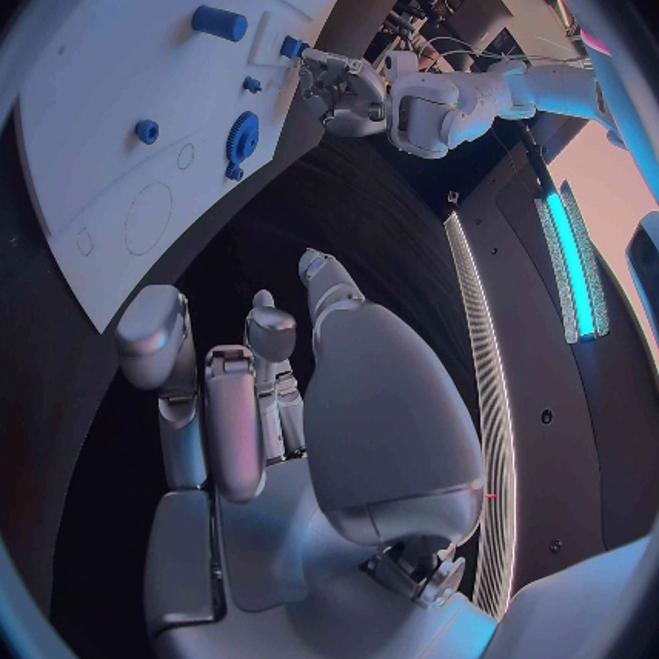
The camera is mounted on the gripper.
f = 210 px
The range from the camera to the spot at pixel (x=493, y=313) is 139cm.
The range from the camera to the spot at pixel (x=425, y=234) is 178cm.
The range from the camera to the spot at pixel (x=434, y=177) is 233cm.
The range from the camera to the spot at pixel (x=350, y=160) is 152cm.
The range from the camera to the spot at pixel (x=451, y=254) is 214cm.
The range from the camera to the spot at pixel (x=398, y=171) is 235cm.
